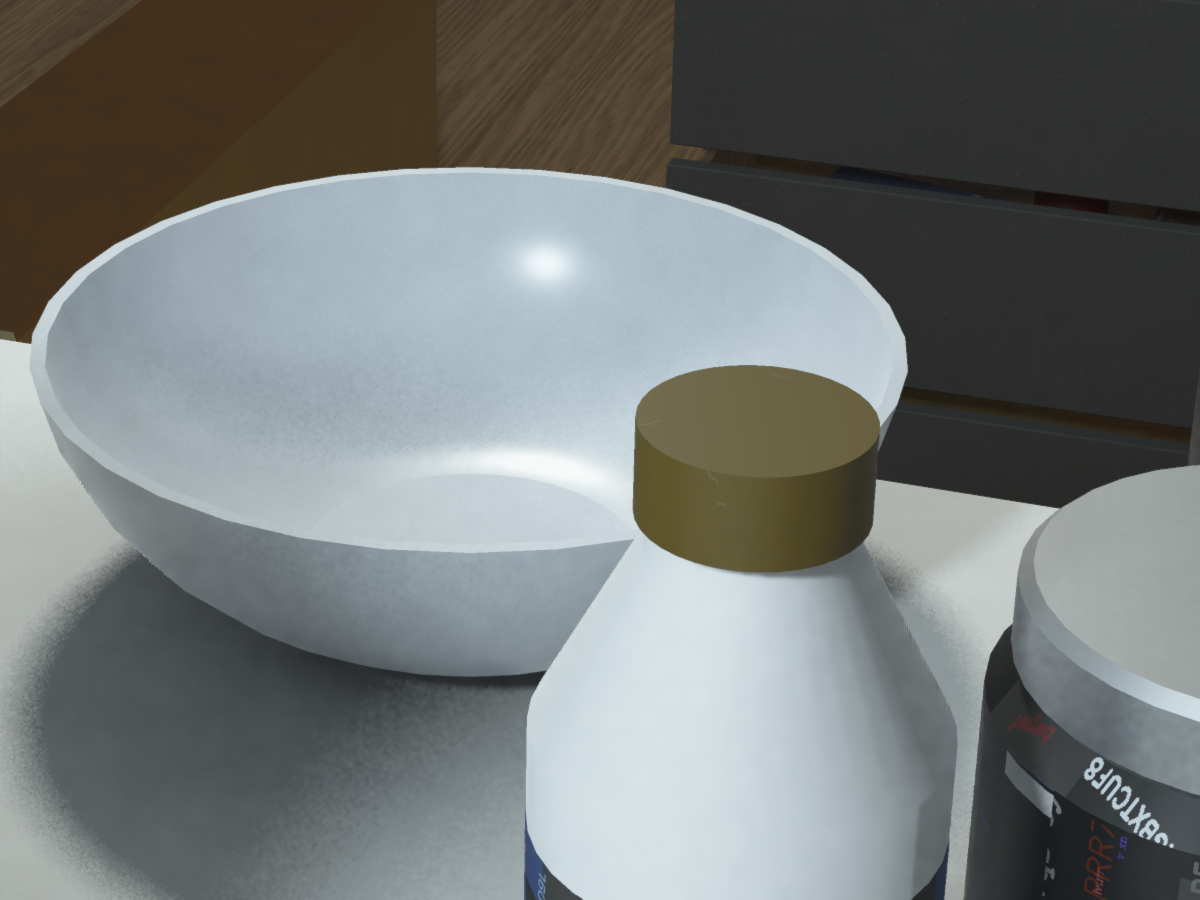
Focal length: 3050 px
> Guess how far the bottle located at (743, 672) is from the lens. Roughly is fine. Answer in a sentence.
The bottle located at (743, 672) sits about 37 centimetres away.
> Guess how far the bowl located at (421, 393) is from the lens. Roughly is fine. Answer in a sentence.
The bowl located at (421, 393) sits about 67 centimetres away.
> Guess how far the spot at (405, 293) is from the lens. Roughly is fine. Answer in a sentence.
The spot at (405, 293) sits about 68 centimetres away.
> Guess how far the spot at (519, 347) is from the lens. Roughly is fine. Answer in a sentence.
The spot at (519, 347) sits about 67 centimetres away.
> Guess how far the spot at (215, 33) is from the lens. Roughly is fine. Answer in a sentence.
The spot at (215, 33) sits about 242 centimetres away.
> Guess how far the spot at (652, 282) is from the lens. Roughly is fine. Answer in a sentence.
The spot at (652, 282) sits about 67 centimetres away.
